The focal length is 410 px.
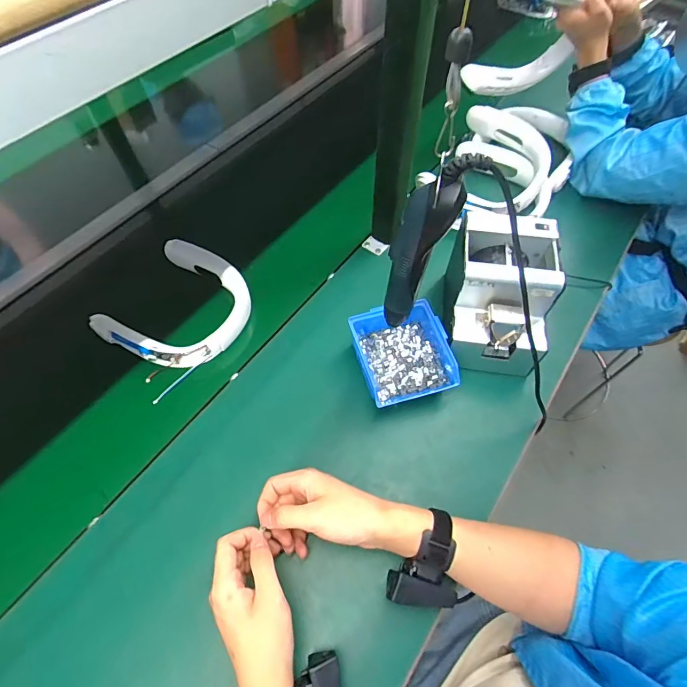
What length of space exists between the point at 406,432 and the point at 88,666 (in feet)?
1.453

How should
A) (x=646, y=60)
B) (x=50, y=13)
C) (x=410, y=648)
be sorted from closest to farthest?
(x=50, y=13), (x=410, y=648), (x=646, y=60)

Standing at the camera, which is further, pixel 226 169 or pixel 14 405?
pixel 226 169

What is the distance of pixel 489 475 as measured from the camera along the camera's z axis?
1.764 ft

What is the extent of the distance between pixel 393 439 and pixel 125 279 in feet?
4.083

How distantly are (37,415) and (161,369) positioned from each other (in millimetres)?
892

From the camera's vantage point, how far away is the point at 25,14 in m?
0.218

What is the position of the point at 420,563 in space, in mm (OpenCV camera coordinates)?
(82, 232, 430)

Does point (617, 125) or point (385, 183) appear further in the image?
point (617, 125)

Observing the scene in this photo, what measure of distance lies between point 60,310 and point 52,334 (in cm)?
8.0

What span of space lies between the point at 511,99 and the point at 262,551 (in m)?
1.209

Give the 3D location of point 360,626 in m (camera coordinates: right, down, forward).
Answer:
(0.019, 0.317, 0.454)

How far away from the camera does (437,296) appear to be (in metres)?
0.722

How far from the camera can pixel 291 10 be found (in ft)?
4.980

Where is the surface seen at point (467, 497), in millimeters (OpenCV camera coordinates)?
(157, 195, 515)

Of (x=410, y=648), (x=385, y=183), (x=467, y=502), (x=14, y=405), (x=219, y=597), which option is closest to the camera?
(x=219, y=597)

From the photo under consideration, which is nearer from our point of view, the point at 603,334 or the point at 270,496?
the point at 270,496

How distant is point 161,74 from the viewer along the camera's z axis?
1.221 metres

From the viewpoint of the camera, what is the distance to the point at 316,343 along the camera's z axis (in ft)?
2.113

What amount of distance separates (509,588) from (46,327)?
1386 millimetres

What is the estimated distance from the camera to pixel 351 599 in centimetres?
46.5

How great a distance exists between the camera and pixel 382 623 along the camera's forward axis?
456 millimetres

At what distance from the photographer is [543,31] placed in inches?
50.80
